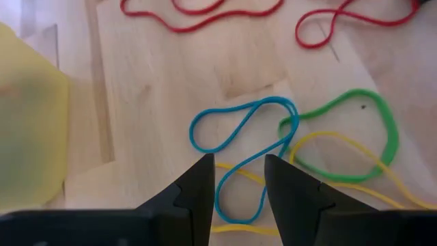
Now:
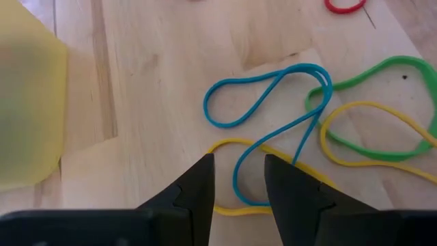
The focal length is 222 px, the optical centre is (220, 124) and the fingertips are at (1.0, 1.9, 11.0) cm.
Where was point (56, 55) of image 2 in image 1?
[58, 87]
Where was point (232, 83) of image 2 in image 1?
[215, 112]
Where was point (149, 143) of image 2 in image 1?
[142, 166]
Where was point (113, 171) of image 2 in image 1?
[111, 192]
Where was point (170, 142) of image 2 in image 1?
[160, 166]
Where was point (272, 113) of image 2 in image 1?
[248, 140]
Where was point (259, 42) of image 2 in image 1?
[238, 74]
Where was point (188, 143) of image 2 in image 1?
[175, 166]
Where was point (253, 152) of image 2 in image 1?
[232, 176]
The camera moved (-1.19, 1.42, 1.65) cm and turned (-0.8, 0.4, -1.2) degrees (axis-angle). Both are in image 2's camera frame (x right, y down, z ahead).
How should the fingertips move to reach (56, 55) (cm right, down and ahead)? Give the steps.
Match in image 1: (58, 87)
Lens distortion: small
With the camera's turn undone = (58, 87) rotated by (0.8, -0.4, 1.2) degrees = (56, 80)
Shift in y = 80 - 55 = 25 px
Pixels from centre = 80 - 124 = -44 px
Depth = (focal length × move down - pixels from centre × move ahead) / shift = (222 × 1.42 - (-44) × 1.65) / 25 = (315.24 - (-72.6)) / 25 = 387.84 / 25 = 15.5 cm
Right of the camera ≈ -11.6 cm
Down from the camera ≈ -5.0 cm
Offset = (right, down, depth) - fingertips = (-11.6, -5.0, 15.5) - (1.0, 1.9, 11.0) = (-12.6, -6.9, 4.5) cm
Between the fingers? no
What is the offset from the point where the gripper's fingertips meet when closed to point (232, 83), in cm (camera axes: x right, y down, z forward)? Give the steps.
Match in image 1: (215, 112)
Lens distortion: small
With the camera's turn undone = (215, 112) rotated by (0.8, -0.4, 1.2) degrees = (214, 109)
Shift in y = 109 - 83 = 26 px
Pixels from centre = 109 - 124 = -15 px
Depth = (focal length × move down - pixels from centre × move ahead) / shift = (222 × 1.42 - (-15) × 1.65) / 26 = (315.24 - (-24.75)) / 26 = 339.99 / 26 = 13.1 cm
Right of the camera = (x - centre x) × depth / focal length = (232 - 220) × 13.1 / 222 = 0.7 cm
Down from the camera = (y - centre y) × depth / focal length = (83 - 124) × 13.1 / 222 = -2.4 cm
Offset = (right, down, depth) - fingertips = (0.7, -2.4, 13.1) - (1.0, 1.9, 11.0) = (-0.3, -4.3, 2.1) cm
Between the fingers? no
